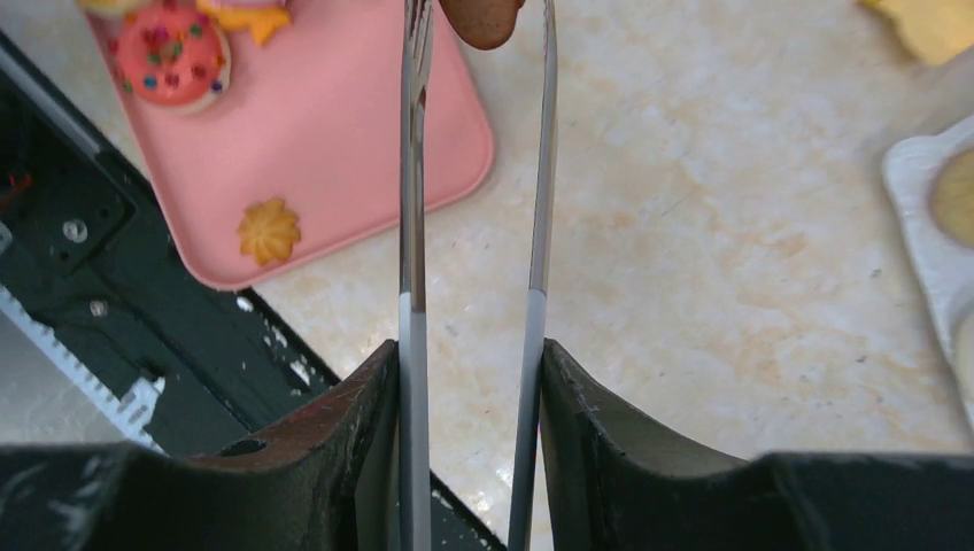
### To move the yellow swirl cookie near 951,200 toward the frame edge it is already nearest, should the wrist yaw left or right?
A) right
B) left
B) left

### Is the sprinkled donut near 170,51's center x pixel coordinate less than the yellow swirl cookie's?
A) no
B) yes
B) yes

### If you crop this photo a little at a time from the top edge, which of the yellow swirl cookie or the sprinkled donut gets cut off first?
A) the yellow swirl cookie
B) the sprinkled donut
B) the sprinkled donut

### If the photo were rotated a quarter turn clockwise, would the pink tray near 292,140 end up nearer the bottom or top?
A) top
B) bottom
A) top

